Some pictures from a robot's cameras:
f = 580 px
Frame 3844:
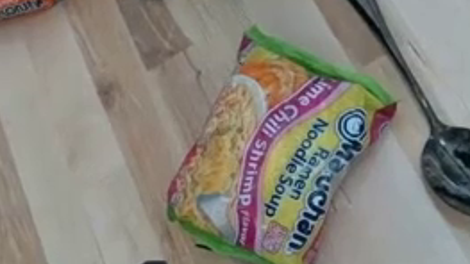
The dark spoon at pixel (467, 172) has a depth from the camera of 32.9 cm.
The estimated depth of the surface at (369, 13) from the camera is 40.5 cm.
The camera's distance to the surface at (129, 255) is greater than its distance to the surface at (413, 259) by 5.9 cm.
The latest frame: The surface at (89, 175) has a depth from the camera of 43.9 cm.
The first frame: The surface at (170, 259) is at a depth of 39.9 cm.
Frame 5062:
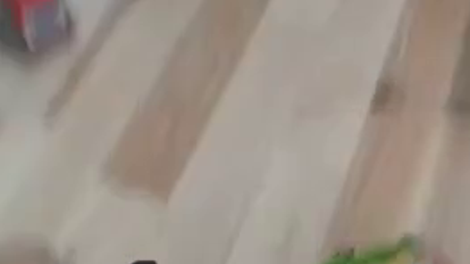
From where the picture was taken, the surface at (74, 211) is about 32.0 cm away.
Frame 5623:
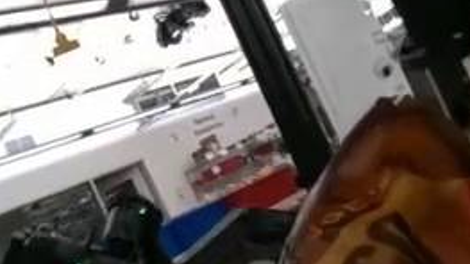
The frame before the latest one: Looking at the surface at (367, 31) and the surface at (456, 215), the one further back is the surface at (367, 31).
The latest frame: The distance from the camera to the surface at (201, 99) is 469.2 cm.
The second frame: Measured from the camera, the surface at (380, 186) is 32.5 cm away.
